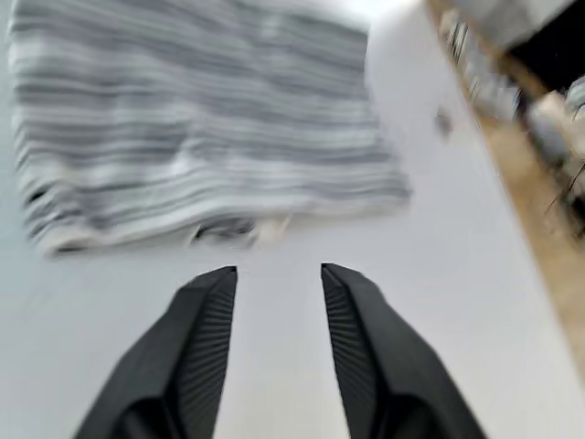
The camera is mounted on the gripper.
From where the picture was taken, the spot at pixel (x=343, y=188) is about 26 centimeters away.
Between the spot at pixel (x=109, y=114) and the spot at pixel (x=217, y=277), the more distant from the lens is the spot at pixel (x=109, y=114).
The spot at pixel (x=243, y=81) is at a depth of 24 centimeters.
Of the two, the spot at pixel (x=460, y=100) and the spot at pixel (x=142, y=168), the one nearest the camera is the spot at pixel (x=142, y=168).
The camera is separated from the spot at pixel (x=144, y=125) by 19 centimeters.
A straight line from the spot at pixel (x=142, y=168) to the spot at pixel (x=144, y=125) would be 3 centimeters long.
